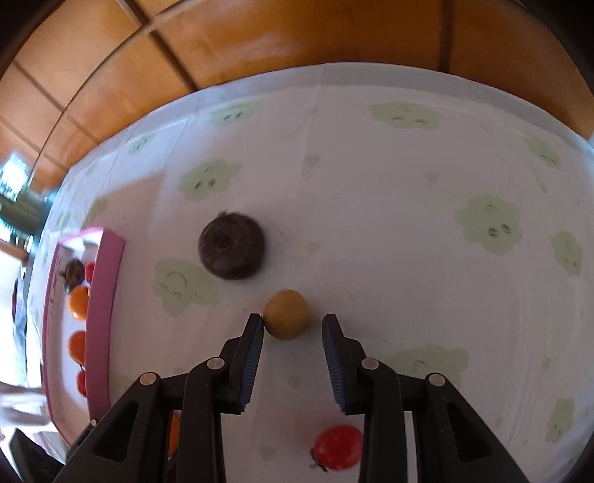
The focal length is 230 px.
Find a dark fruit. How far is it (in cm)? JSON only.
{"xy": [232, 243], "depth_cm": 13.3}
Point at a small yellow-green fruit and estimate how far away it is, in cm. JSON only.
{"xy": [285, 311], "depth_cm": 11.1}
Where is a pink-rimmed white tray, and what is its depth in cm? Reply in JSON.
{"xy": [100, 245], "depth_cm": 16.1}
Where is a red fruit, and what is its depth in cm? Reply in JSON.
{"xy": [337, 450], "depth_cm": 8.3}
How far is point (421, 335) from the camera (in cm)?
11.0
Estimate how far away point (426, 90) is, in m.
0.158
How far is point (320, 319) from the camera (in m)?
0.128
